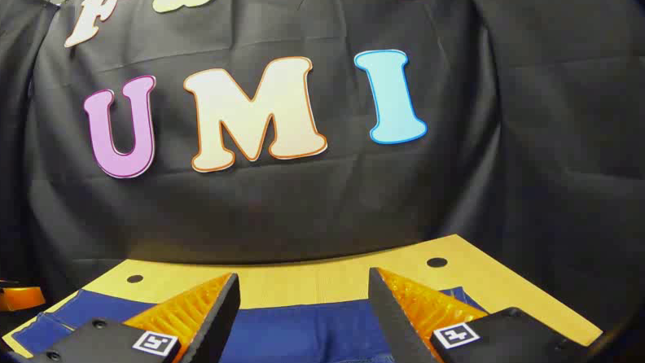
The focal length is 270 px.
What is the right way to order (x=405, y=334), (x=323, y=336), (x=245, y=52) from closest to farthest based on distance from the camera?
(x=405, y=334), (x=323, y=336), (x=245, y=52)

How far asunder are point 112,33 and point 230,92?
436 millimetres

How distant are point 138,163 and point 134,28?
1.366 ft

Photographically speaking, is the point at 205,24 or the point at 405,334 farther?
the point at 205,24

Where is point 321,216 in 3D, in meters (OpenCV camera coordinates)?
(-0.002, 0.091, 0.583)

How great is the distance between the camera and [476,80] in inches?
23.59

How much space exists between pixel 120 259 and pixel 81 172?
0.29 metres

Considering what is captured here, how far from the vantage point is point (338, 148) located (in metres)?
0.56

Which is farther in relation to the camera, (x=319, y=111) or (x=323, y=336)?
(x=319, y=111)

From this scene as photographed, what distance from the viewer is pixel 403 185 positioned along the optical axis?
0.60 meters

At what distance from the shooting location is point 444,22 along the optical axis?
0.56 m

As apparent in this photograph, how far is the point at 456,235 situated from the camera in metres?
0.63

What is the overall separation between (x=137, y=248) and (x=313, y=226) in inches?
18.52

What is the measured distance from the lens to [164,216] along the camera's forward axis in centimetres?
52.6

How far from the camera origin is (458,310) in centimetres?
9.4

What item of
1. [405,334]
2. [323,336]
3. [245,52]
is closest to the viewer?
[405,334]

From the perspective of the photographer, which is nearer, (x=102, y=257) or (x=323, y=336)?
(x=323, y=336)

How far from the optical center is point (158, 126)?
1.579 ft

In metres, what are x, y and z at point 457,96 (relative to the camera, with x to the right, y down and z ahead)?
(0.356, -0.240, 0.580)

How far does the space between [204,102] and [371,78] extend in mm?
378

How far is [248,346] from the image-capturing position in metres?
0.33

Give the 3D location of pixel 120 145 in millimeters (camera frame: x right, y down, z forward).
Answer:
(-465, -85, 467)

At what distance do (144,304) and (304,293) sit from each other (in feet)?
1.12
